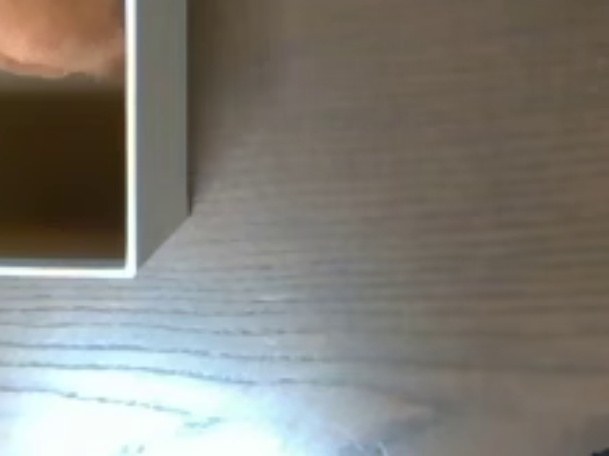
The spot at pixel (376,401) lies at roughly 37 cm from the camera.
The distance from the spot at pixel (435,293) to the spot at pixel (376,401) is 5 cm.
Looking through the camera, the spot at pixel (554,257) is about 36 cm away.
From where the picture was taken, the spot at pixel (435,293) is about 36 cm away.
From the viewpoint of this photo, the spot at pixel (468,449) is 37 cm away.
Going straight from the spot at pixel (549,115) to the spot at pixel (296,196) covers 10 cm.
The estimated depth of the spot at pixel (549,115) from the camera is 35 cm.
